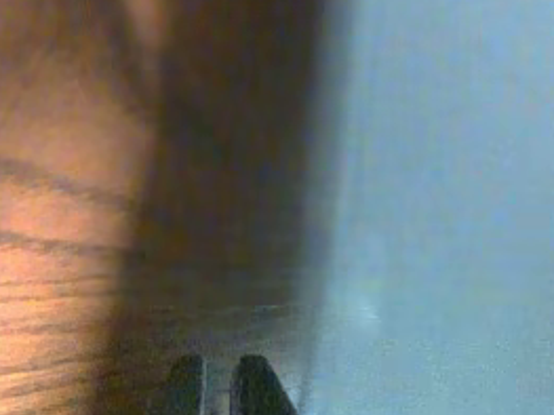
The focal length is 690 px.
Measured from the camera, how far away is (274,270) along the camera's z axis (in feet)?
0.659

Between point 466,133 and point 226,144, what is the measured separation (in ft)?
0.257

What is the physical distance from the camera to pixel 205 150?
0.161 metres

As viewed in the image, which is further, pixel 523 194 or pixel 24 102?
pixel 523 194

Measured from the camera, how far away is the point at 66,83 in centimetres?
12.3

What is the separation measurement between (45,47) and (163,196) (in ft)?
0.158

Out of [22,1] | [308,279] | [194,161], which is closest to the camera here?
[22,1]

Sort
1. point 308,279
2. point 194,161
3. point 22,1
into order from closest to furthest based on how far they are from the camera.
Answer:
point 22,1, point 194,161, point 308,279

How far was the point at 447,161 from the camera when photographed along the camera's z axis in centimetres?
20.0

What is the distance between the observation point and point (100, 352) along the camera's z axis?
153 millimetres

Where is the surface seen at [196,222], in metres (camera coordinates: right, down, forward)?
(-0.020, 0.003, 0.167)

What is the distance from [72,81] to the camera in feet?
0.407

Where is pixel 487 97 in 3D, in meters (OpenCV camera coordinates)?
(0.063, -0.033, 0.210)

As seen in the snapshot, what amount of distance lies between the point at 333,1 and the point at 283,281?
8.2 centimetres

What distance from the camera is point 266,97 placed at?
174 millimetres

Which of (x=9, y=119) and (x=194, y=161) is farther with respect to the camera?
(x=194, y=161)

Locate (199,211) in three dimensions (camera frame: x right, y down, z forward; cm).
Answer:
(-1.9, 0.1, 16.6)

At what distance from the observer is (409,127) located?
7.38 inches

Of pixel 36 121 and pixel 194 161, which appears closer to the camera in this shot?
pixel 36 121

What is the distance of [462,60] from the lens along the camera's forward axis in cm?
19.8

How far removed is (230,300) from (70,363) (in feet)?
0.173

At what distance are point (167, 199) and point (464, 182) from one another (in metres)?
0.095

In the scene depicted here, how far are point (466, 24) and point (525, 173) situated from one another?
0.195ft
